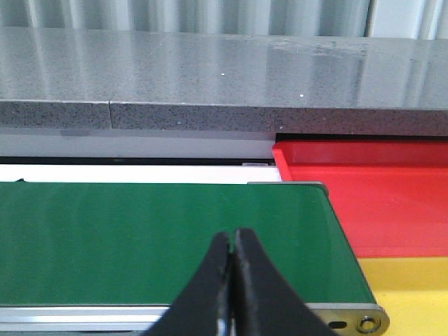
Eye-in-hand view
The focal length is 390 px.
What is the separation between the fingertips and the yellow tray at (x=434, y=299) in mm? Number only.
Answer:
296
What is the separation between the fingertips and the red tray at (x=394, y=196) in mm? Number only.
Answer:
424
